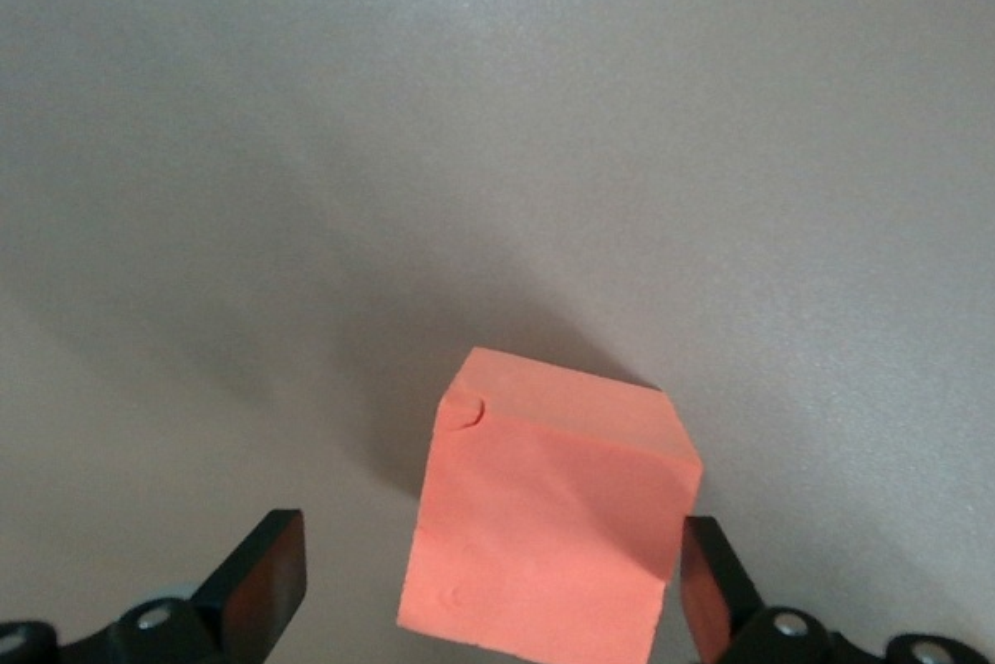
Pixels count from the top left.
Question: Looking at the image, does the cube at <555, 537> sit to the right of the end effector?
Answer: Yep.

